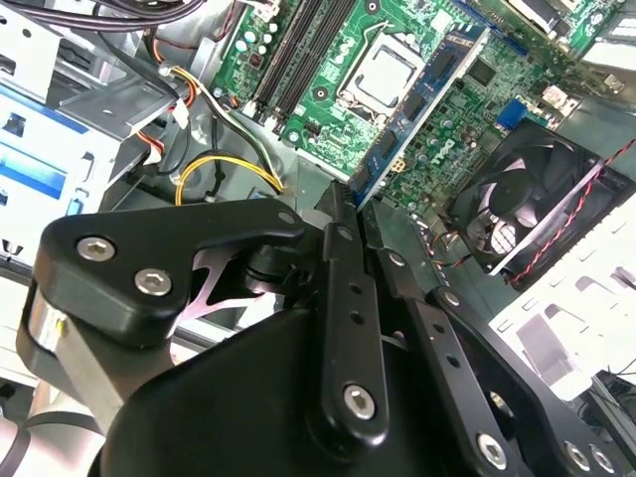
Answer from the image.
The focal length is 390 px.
> How much extra distance from the camera does the surface at (316,109) have compared with the case fan at (527,199)?
A) 8 centimetres
B) 12 centimetres
A)
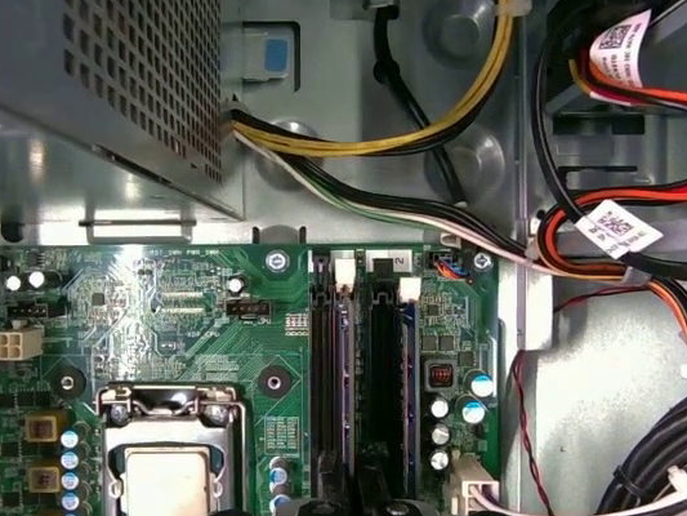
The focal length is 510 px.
> How much extra distance from the camera does the surface at (535,324) have compared with the surface at (119,118)?
A) 21 centimetres
B) 11 centimetres
B)
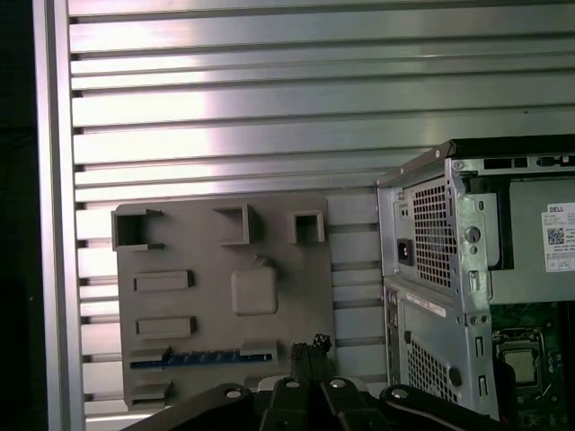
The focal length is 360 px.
> How much extra distance from the camera does the surface at (352,208) have compared with the surface at (434,405)?
A) 58 centimetres
B) 27 centimetres
C) 125 centimetres
D) 268 centimetres
B)
